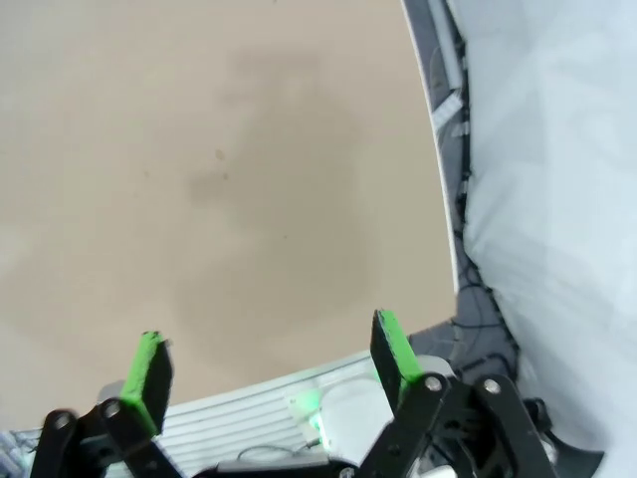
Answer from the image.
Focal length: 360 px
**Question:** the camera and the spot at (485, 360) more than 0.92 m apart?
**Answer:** Yes.

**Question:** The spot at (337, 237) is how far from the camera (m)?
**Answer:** Approx. 0.401 m.

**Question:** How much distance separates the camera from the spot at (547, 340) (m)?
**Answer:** Approx. 1.157 m.

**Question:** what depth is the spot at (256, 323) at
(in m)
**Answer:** Approx. 0.429 m.

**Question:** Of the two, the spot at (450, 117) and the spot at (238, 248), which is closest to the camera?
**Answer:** The spot at (238, 248).

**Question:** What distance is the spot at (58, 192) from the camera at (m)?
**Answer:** Approx. 0.343 m.

